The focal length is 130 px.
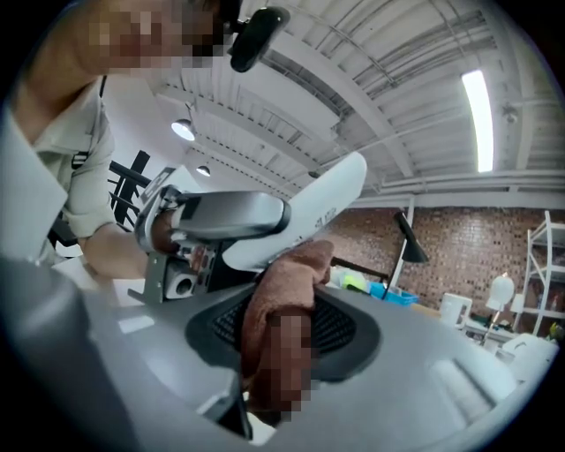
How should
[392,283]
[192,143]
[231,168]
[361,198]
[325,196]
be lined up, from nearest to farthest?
[325,196], [392,283], [361,198], [192,143], [231,168]

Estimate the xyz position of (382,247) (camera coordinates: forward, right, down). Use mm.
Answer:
(2259, 1946, 542)

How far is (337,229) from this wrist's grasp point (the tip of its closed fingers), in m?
3.74

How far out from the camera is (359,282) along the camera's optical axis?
1.900 ft

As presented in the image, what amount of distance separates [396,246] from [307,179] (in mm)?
3093

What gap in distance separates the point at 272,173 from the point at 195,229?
4912 millimetres

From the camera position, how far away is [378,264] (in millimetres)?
2199

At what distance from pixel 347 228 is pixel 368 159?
1.76 meters

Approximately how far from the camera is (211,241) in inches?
3.75

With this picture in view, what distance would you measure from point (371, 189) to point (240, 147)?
12.956 feet

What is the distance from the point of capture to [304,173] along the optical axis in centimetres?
358.2

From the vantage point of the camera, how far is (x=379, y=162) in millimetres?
2128

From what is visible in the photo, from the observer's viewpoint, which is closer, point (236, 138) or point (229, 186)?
point (236, 138)

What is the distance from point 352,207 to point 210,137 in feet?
16.03

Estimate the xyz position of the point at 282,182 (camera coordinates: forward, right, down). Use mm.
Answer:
(4850, -50, -1417)

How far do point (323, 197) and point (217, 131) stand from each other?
4.47 m

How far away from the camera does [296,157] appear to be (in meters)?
2.91

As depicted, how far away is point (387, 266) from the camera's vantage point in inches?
79.41

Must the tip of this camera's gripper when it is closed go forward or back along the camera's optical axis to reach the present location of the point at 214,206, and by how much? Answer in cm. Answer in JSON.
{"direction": "back", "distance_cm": 2.6}

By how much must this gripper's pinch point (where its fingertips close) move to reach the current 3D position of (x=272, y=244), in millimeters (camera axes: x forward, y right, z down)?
(-10, -2, -35)

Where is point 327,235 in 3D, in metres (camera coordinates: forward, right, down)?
(3.820, 1.266, 0.443)

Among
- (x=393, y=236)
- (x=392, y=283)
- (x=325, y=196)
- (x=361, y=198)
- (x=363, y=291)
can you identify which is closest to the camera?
(x=325, y=196)

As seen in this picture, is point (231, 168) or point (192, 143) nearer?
point (192, 143)

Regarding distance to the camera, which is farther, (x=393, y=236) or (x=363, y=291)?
(x=393, y=236)

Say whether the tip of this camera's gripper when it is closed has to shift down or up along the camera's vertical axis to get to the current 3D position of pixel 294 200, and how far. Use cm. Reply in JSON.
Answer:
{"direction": "up", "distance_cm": 6.7}

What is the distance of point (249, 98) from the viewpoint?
1.67 meters

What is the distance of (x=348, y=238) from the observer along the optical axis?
310.6cm
